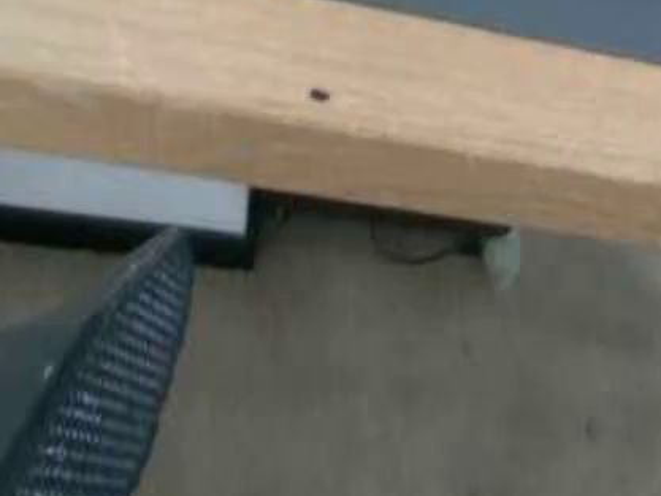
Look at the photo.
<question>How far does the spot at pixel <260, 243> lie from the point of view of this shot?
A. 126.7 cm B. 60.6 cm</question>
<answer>A</answer>
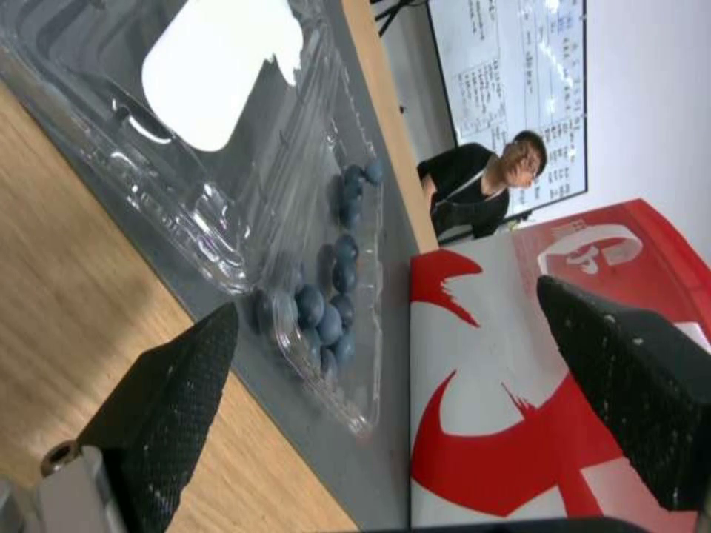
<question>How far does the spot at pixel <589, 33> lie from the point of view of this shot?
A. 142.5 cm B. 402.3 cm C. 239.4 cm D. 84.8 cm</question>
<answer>C</answer>
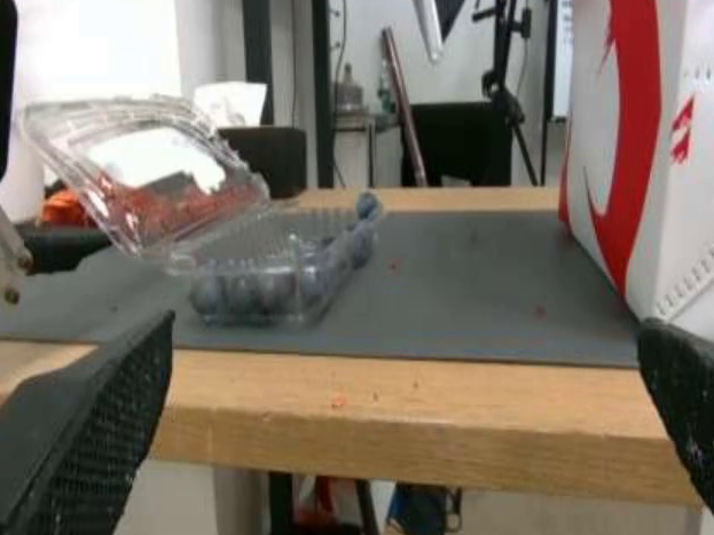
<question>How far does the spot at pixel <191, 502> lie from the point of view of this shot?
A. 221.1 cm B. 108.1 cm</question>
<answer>B</answer>
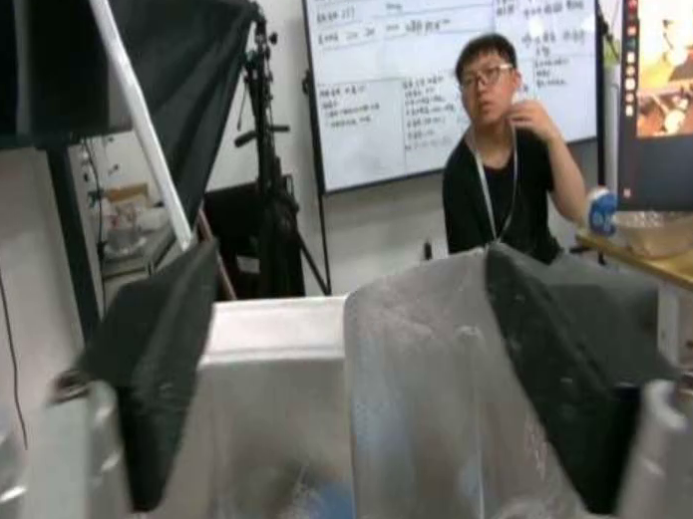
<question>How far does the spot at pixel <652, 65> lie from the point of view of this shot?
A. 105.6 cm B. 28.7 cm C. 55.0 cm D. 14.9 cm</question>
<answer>A</answer>
